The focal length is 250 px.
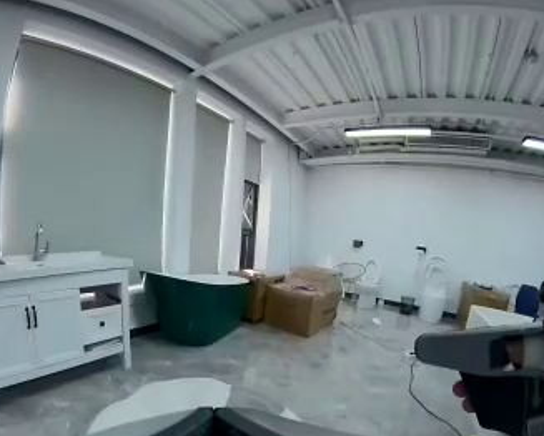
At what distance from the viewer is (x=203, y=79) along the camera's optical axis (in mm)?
2738

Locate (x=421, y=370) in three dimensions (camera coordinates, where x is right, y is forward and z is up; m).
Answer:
(1.353, 1.816, -1.184)

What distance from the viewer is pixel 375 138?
427.0 centimetres

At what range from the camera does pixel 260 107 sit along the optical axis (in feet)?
10.948

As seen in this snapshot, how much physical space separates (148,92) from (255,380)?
2.678 m

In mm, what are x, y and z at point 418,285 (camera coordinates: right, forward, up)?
(2517, 4054, -1001)

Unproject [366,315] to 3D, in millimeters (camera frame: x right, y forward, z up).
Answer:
(1418, 3455, -1326)

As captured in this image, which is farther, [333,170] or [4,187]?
[333,170]

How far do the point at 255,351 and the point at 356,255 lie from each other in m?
3.171

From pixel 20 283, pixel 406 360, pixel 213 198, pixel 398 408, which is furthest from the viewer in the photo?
pixel 213 198

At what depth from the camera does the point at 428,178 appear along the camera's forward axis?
13.946ft

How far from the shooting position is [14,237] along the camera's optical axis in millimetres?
1157

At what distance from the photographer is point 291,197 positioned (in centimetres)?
457.9

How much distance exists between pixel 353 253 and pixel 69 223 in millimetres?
4308

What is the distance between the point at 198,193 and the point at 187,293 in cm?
138.3

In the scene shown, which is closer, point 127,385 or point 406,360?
point 127,385

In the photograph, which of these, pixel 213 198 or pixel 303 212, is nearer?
pixel 213 198

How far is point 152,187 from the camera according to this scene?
89.18 inches

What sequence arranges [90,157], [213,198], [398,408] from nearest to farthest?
1. [398,408]
2. [90,157]
3. [213,198]

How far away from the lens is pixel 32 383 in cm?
85.1

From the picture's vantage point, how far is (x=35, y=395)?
2.524ft

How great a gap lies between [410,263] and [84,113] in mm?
4799

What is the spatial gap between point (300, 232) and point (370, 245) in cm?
127.3
